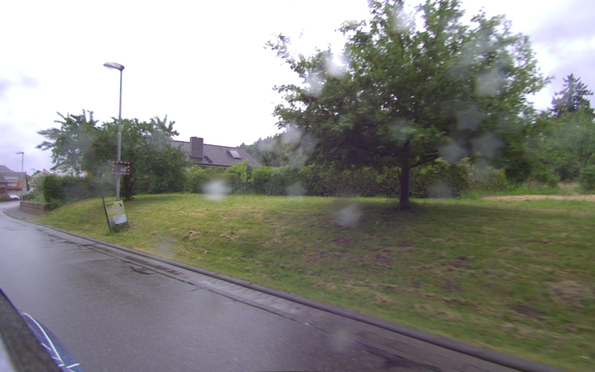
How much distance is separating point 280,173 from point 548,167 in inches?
534

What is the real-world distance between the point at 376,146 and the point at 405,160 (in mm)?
727

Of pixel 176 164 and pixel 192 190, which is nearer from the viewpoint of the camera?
pixel 176 164

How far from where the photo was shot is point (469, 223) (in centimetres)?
627

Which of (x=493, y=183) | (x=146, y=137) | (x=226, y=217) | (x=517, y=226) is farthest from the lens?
(x=146, y=137)

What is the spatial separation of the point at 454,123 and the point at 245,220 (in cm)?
617

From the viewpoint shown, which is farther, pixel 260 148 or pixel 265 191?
pixel 260 148

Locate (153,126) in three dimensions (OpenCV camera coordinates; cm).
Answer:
(-872, -355, 1935)

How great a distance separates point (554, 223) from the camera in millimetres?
5546

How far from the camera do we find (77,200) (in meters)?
23.2

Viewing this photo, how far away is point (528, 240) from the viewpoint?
16.8 ft

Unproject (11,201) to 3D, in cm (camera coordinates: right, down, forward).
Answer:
(-6962, 403, 7640)

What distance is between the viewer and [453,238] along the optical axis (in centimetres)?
567

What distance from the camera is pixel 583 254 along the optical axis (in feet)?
14.6

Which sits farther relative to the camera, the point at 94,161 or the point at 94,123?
the point at 94,123

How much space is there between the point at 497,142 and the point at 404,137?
6.77 feet

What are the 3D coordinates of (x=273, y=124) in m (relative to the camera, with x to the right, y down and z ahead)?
(-0.50, -1.54, 8.15)

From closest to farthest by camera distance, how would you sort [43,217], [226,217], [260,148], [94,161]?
1. [226,217]
2. [94,161]
3. [43,217]
4. [260,148]

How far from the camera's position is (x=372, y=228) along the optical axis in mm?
6976

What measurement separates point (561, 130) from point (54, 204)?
1095 inches

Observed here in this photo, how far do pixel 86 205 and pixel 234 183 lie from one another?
34.0ft

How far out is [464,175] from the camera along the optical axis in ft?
39.8

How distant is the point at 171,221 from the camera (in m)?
11.6
